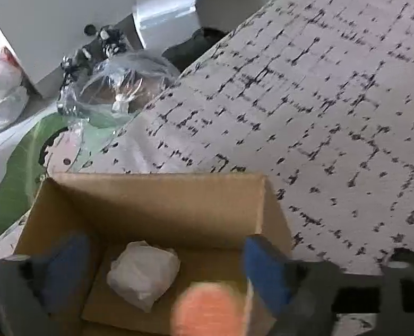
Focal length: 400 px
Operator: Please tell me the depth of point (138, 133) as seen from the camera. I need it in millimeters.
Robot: approximately 382 millimeters
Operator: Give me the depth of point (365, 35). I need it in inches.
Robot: approximately 15.2 inches
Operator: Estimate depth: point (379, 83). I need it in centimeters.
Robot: approximately 34.6 centimeters
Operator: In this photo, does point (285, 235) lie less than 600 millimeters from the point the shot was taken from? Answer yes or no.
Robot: yes
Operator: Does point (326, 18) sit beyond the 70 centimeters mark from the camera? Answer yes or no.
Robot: no
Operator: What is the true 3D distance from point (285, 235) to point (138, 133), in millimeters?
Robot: approximately 197 millimeters
